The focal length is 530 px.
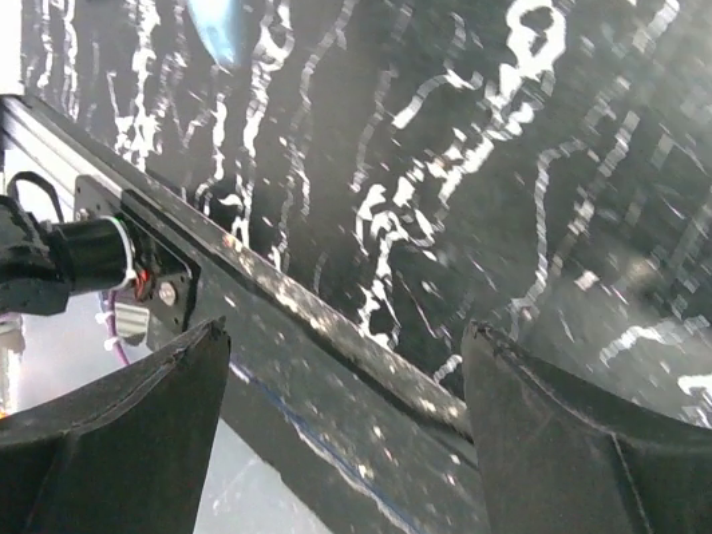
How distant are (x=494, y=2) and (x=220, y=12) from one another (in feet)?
0.63

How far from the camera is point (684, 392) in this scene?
208 millimetres

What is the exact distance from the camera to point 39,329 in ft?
2.15

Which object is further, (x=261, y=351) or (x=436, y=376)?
(x=261, y=351)

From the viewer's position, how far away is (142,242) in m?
0.44

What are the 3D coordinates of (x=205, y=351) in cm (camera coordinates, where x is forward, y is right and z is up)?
(12.6, -3.6, -2.0)

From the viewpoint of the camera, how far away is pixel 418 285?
0.915ft

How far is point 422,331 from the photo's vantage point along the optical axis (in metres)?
0.28

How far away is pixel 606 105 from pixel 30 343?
734 millimetres

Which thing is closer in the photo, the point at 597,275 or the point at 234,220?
the point at 597,275

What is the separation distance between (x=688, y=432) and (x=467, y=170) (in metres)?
0.19

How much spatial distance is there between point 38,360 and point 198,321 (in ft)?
1.30

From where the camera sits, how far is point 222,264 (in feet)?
1.28

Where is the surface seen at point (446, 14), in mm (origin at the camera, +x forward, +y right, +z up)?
(241, 42, 117)

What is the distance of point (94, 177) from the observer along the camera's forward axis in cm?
49.4

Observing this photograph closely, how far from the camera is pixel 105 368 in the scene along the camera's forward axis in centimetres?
54.7

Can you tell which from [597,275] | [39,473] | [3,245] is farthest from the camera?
[3,245]

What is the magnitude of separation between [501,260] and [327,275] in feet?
0.37

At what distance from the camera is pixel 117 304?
49.5 centimetres

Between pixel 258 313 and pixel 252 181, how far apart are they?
0.09 meters

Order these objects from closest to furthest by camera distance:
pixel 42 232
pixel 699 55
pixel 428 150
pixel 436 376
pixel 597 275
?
pixel 699 55 → pixel 597 275 → pixel 428 150 → pixel 436 376 → pixel 42 232

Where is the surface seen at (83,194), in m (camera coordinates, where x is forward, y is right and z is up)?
(0.499, -0.263, 0.070)

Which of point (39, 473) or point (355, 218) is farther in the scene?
point (355, 218)
